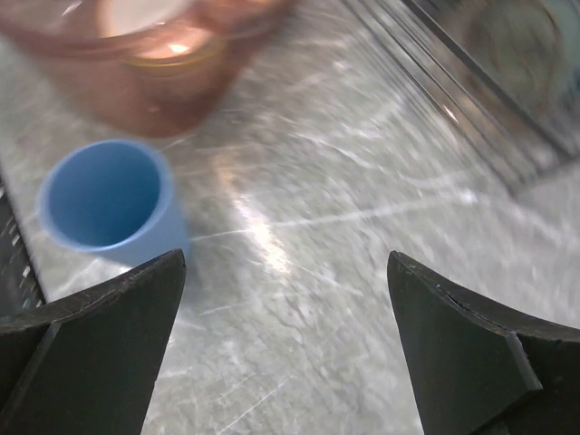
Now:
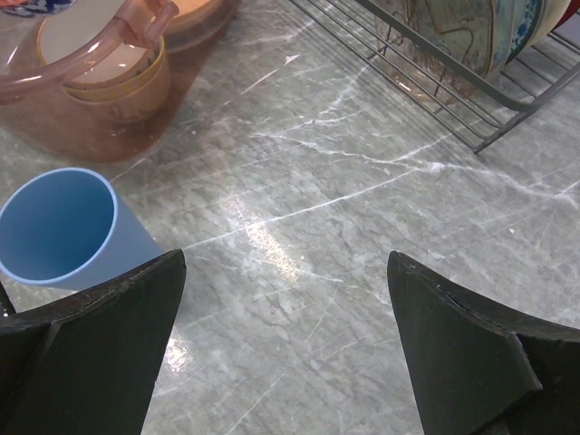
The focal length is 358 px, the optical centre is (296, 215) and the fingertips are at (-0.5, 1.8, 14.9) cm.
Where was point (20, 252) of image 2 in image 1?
[67, 215]
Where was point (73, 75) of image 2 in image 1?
[141, 50]
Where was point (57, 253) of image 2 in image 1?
[104, 221]
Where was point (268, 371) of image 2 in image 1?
[278, 370]
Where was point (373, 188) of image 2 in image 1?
[405, 208]
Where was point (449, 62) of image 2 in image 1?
[502, 95]
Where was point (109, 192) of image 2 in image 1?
[156, 172]
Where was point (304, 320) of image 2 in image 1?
[320, 326]
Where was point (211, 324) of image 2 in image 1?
[228, 315]
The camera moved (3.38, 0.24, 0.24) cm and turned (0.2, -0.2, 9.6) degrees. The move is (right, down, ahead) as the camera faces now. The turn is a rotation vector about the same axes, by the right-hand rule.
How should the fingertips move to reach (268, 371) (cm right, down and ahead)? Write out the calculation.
Same point in image 1: (278, 370)
Lens distortion: small
Without the rotation = (278, 370) rotated by (-0.2, 0.2, -9.6) degrees = (305, 372)
Shift in x = 305 − 268 = 37 px
Pixels from centre = 305 − 296 = 9 px
Depth = (focal length × move right − pixels from centre × move ahead) / shift = (358 × 3.38 − 9 × 0.24) / 37 = (1210.04 − 2.16) / 37 = 1207.88 / 37 = 32.6 cm
Right of the camera = (x − centre x) × depth / focal length = (268 − 296) × 32.6 / 358 = -2.5 cm
Down from the camera = (y − centre y) × depth / focal length = (371 − 215) × 32.6 / 358 = 14.2 cm
Offset = (right, down, depth) − fingertips = (-2.5, 14.2, 32.6) − (-0.5, 1.8, 14.9) = (-2.0, 12.4, 17.7) cm
Between the fingers? no
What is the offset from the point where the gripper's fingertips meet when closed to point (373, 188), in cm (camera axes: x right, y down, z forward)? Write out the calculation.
Same point in image 1: (405, 208)
Lens distortion: small
Without the rotation = (405, 208) rotated by (-0.2, 0.2, -9.6) degrees = (404, 191)
Shift in x = 404 − 373 = 31 px
Pixels from centre = 404 − 296 = 108 px
Depth = (focal length × move right − pixels from centre × move ahead) / shift = (358 × 3.38 − 108 × 0.24) / 31 = (1210.04 − 25.92) / 31 = 1184.12 / 31 = 38.2 cm
Right of the camera = (x − centre x) × depth / focal length = (373 − 296) × 38.2 / 358 = 8.2 cm
Down from the camera = (y − centre y) × depth / focal length = (188 − 215) × 38.2 / 358 = -2.9 cm
Offset = (right, down, depth) − fingertips = (8.2, -2.9, 38.2) − (-0.5, 1.8, 14.9) = (8.7, -4.7, 23.3) cm
Between the fingers? no
